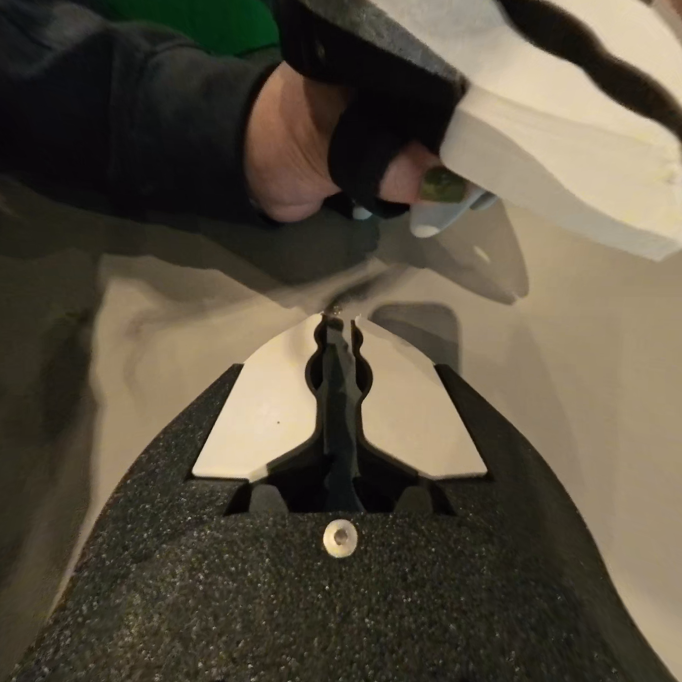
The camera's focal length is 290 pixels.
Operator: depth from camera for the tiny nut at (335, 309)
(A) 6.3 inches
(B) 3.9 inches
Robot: A
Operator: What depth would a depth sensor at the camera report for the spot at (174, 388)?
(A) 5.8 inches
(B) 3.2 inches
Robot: A
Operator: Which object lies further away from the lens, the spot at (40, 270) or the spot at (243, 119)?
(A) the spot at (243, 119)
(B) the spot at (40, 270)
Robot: B
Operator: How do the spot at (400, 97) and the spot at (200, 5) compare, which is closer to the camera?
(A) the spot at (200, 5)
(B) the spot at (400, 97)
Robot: B
